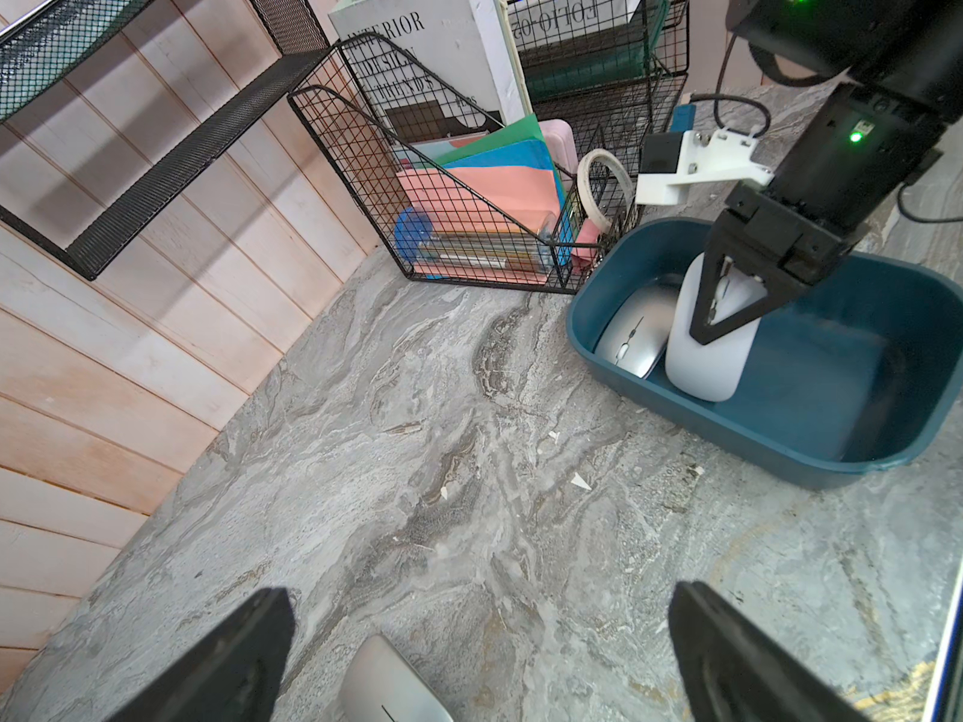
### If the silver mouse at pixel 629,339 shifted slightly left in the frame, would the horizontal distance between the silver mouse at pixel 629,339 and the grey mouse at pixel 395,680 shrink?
yes

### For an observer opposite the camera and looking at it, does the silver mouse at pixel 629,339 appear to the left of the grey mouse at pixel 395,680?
yes

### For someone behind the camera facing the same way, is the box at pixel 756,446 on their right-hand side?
yes

